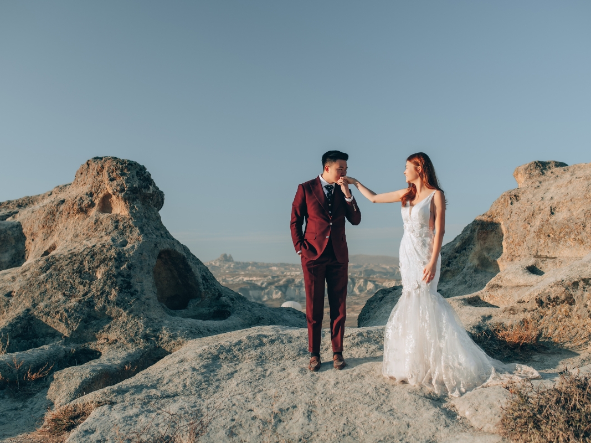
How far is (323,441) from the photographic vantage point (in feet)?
10.5

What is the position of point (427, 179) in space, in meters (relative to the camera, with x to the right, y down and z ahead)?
(1.25, -0.40, 4.03)

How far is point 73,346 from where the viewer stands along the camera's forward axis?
6159 mm

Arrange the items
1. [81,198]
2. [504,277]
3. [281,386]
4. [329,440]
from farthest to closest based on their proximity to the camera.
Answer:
[81,198]
[504,277]
[281,386]
[329,440]

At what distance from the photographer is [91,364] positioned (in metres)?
5.51

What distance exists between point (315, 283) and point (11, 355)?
4.17m

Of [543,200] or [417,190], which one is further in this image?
[543,200]

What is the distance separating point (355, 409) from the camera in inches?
140

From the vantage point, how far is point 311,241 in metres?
4.49

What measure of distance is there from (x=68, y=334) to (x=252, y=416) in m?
4.12

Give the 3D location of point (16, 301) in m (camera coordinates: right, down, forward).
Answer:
(-4.37, 1.26, 6.72)

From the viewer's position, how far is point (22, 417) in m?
4.66

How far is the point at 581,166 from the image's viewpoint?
25.6ft

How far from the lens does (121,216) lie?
760 centimetres

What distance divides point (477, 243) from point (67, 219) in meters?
8.17

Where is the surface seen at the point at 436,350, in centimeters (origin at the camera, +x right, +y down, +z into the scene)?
(129, 118, 390)

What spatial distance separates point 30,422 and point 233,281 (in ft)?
175

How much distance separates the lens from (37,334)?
6.38 m

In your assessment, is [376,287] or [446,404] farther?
[376,287]

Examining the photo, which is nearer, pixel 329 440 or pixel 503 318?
pixel 329 440

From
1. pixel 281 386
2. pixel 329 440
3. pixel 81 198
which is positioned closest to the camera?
pixel 329 440

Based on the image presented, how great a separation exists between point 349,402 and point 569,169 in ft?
22.4

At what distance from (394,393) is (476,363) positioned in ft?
2.62
